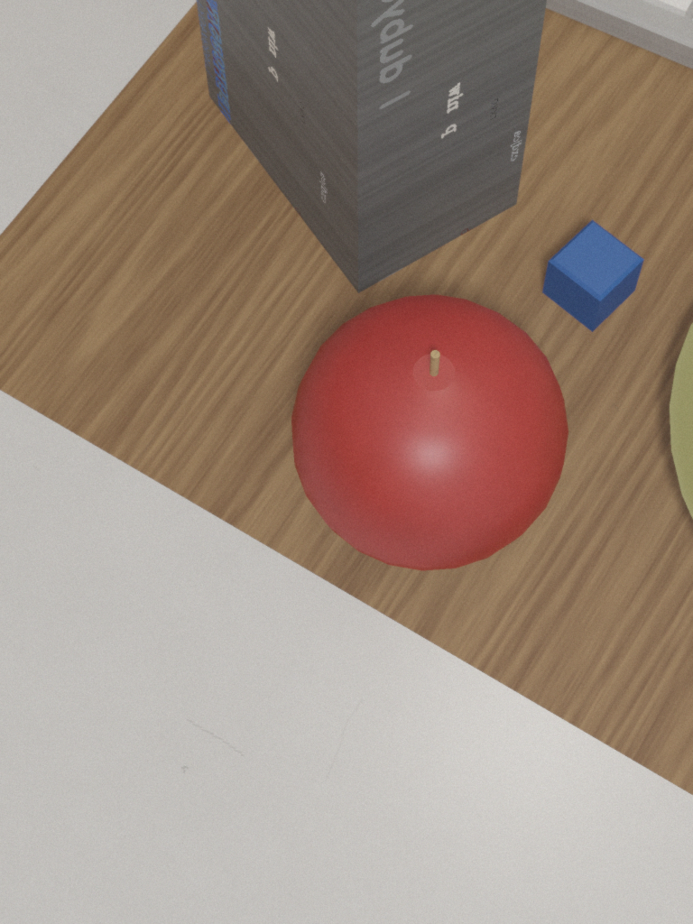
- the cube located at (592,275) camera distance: 52 centimeters
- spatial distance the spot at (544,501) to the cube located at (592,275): 9 centimeters
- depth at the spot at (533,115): 58 centimeters
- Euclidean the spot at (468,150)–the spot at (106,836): 23 centimeters
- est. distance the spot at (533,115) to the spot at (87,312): 17 centimeters
